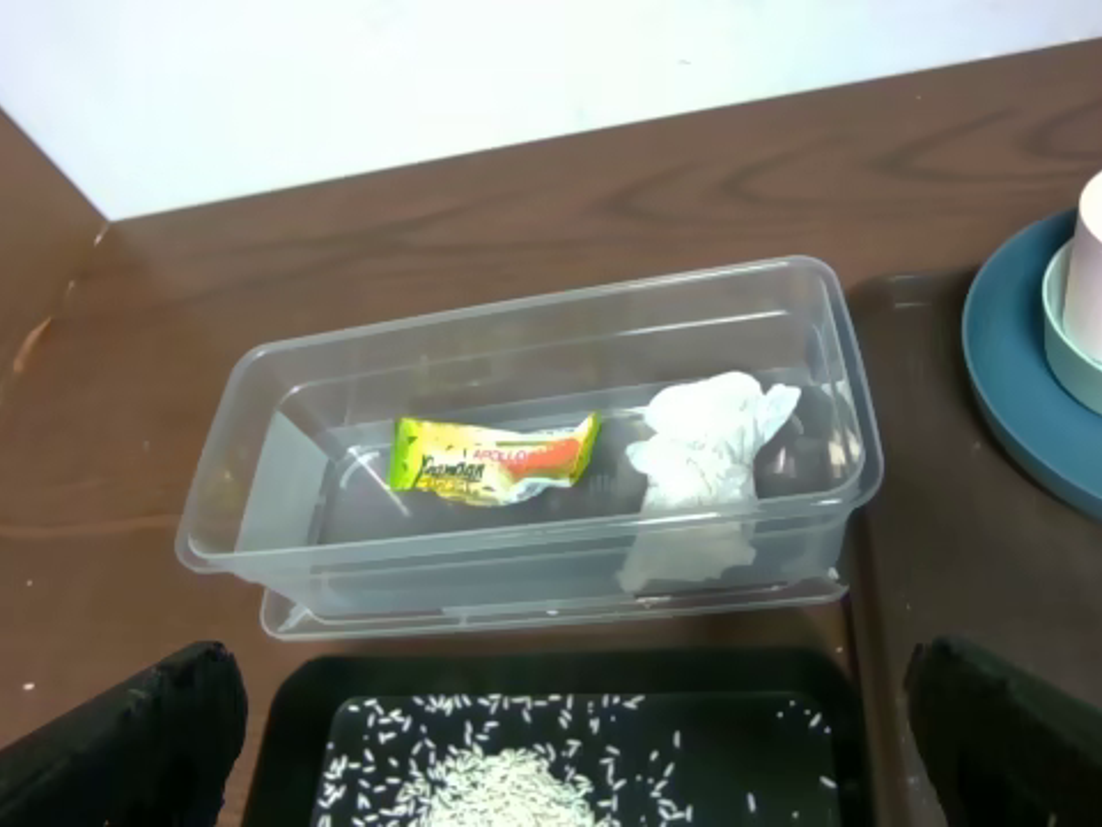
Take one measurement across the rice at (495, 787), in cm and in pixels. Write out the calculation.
True size ≈ 9.0 cm
Edge pixels: (405, 787), (591, 787)
Apparent size = 591 − 405 = 186 px
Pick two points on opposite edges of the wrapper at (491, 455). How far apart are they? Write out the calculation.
True size ≈ 4.5 cm
Edge pixels: (491, 428), (493, 504)
Apparent size = √((493 − 491)² + (504 − 428)²) = 76 px
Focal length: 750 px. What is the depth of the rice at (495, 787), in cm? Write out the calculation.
Depth = focal length × true size ÷ apparent size = 750 × 9.0 ÷ 186 = 36.3 cm
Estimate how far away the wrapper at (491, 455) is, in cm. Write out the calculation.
Depth = focal length × true size ÷ apparent size = 750 × 4.5 ÷ 76 = 44.4 cm
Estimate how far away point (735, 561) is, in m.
0.345
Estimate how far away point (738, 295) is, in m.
0.368
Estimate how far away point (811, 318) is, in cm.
36.0
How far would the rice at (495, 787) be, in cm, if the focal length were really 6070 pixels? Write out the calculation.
Depth = focal length × true size ÷ apparent size = 6070 × 9.0 ÷ 186 = 293.7 cm
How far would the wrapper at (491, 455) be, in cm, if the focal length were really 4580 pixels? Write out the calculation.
Depth = focal length × true size ÷ apparent size = 4580 × 4.5 ÷ 76 = 271.2 cm
